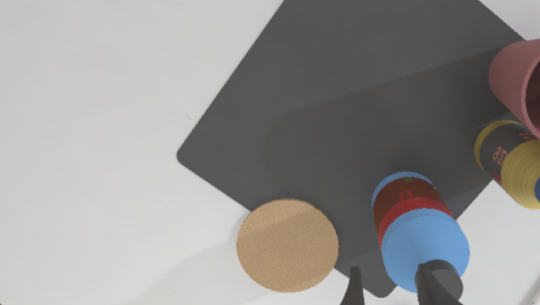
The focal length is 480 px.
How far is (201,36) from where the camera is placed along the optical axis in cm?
42.5

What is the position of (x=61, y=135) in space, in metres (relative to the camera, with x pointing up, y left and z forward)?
(0.015, 0.187, 0.466)

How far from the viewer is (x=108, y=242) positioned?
49.2 cm

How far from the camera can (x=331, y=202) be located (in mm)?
453

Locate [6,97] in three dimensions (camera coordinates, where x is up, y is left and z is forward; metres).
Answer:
(0.049, 0.231, 0.461)

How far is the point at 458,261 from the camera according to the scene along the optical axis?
32.5cm

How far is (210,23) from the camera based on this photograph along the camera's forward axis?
0.420 meters

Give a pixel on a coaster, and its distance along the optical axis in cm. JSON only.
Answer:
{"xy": [287, 246], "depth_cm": 46.7}

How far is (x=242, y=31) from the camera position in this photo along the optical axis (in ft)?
1.375

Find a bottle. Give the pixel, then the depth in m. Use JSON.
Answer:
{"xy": [418, 233], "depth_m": 0.332}

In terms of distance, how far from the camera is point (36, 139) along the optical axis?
1.541ft

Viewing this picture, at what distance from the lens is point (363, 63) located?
413mm
